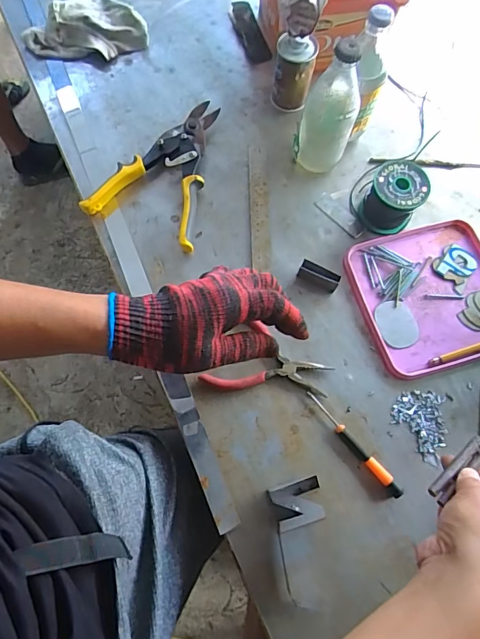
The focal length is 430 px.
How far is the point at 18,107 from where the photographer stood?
1556 millimetres

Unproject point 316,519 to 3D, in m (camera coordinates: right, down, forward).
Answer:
(0.083, 0.217, 0.466)

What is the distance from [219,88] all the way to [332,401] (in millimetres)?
501

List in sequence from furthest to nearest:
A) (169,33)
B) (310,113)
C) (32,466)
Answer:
(169,33) → (310,113) → (32,466)

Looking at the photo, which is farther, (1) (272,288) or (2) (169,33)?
(2) (169,33)

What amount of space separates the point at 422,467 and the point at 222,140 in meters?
0.510

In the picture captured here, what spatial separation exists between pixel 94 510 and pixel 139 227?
353mm

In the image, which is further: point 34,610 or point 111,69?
point 111,69

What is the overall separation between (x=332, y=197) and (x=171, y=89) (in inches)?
11.84

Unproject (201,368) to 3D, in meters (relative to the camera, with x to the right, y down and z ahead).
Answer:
(-0.032, 0.041, 0.355)

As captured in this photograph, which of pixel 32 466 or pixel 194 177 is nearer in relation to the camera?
pixel 32 466

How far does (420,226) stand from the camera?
0.587 meters

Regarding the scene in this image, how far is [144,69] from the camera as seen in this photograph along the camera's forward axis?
66.8 centimetres

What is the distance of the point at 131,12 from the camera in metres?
0.672

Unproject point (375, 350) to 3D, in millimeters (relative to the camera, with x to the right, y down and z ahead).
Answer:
(168, 39, 531)

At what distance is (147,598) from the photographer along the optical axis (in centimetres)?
43.3

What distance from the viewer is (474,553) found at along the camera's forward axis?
29.3 centimetres

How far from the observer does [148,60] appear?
674mm

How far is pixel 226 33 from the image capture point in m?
0.698

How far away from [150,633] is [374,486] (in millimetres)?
273

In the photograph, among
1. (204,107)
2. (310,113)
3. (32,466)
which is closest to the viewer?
(32,466)

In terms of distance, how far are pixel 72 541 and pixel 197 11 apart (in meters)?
0.788

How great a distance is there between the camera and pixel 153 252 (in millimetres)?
570
